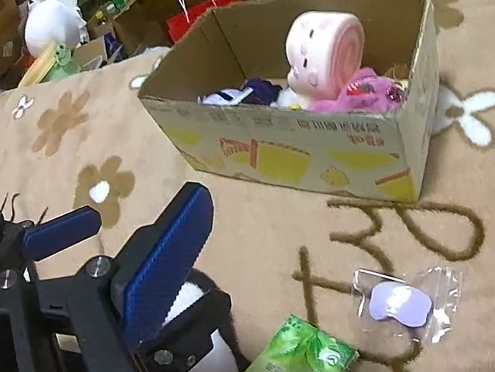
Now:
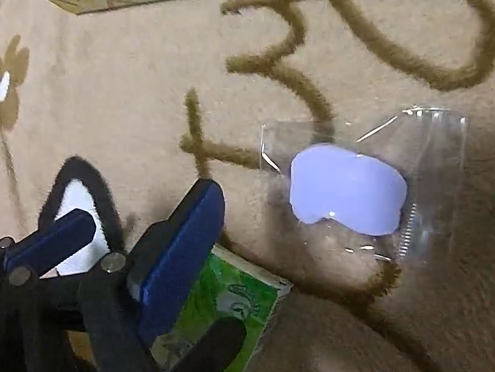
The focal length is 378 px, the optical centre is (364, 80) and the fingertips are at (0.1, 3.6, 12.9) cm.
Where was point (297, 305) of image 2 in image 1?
[360, 367]
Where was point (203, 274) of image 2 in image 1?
[316, 338]
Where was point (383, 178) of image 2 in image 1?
[421, 298]
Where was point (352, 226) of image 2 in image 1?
[401, 321]
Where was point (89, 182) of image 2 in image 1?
[204, 286]
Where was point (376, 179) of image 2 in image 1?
[417, 298]
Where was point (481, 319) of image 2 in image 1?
out of view
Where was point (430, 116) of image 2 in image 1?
[445, 272]
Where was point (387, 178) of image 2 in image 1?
[423, 298]
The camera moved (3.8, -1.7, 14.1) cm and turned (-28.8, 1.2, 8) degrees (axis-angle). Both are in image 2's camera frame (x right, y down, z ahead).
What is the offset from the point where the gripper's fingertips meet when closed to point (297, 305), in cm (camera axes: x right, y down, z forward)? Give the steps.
In image 1: (360, 367)
Lens distortion: too large to triangulate
Depth by eye ~ 13.0 cm
Right of the camera ~ -2.7 cm
Down from the camera ~ 9.0 cm
From the fingertips = (right, down, depth) - fingertips = (-2.7, 9.0, 13.0) - (0.1, 3.6, 12.9) = (-2.8, 5.4, 0.1) cm
Between the fingers? no
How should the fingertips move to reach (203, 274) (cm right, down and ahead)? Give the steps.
In image 1: (316, 338)
Lens distortion: too large to triangulate
Depth by eye ~ 11.4 cm
Right of the camera ~ -5.8 cm
Down from the camera ~ 7.0 cm
From the fingertips = (right, down, depth) - fingertips = (-5.8, 7.0, 11.4) - (0.1, 3.6, 12.9) = (-5.9, 3.4, -1.5) cm
Between the fingers? no
